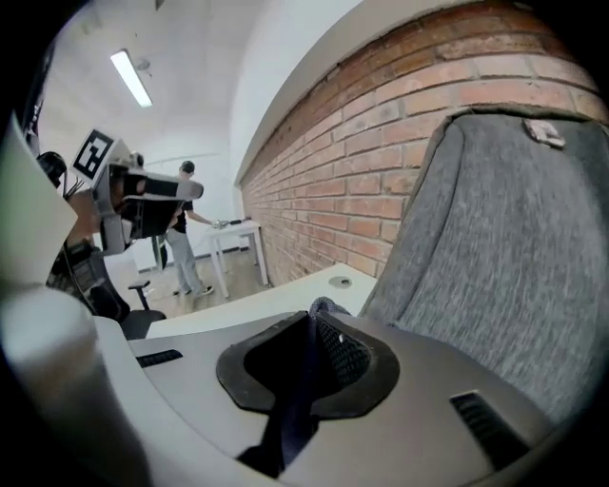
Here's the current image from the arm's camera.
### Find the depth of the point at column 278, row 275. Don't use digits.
one hundred thirty-three centimetres

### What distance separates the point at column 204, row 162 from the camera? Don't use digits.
two hundred twenty-nine centimetres

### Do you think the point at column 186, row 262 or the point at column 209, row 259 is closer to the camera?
the point at column 186, row 262

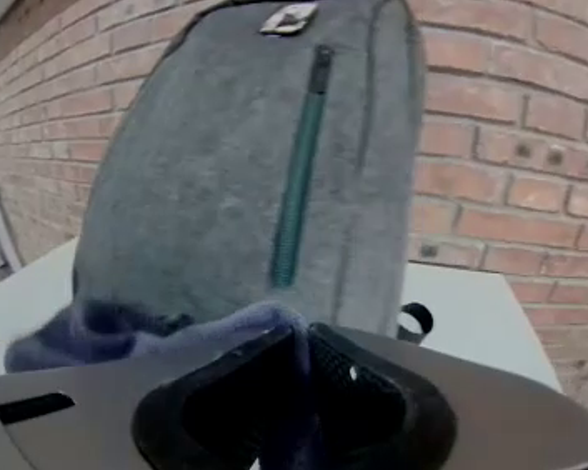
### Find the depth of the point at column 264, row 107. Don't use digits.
fifteen centimetres

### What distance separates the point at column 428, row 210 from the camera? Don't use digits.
thirty-five centimetres

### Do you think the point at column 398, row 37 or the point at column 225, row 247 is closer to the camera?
the point at column 225, row 247

